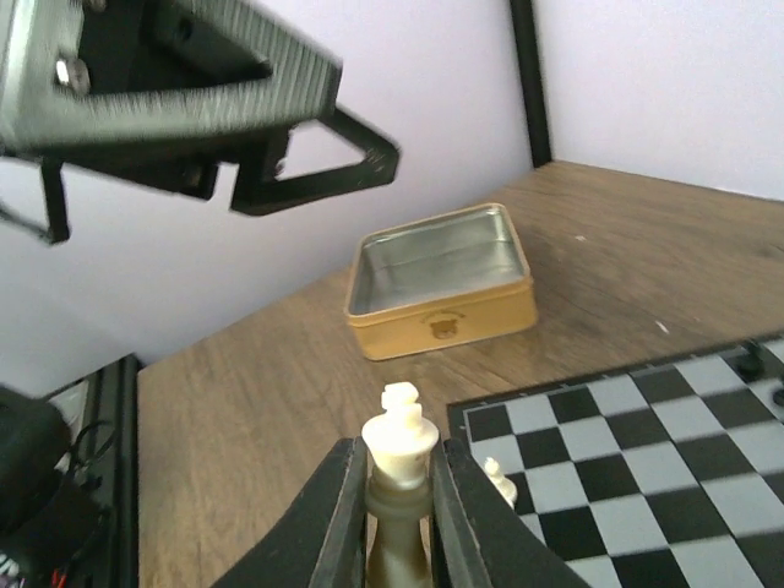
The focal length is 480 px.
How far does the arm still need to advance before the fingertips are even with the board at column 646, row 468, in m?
Along where the gripper points, the separation between its tips and the board at column 646, row 468 is 0.152 metres.
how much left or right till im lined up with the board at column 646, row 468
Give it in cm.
The sideways correction needed to align the end effector with the board at column 646, row 468 is 15.6 centimetres to the right.
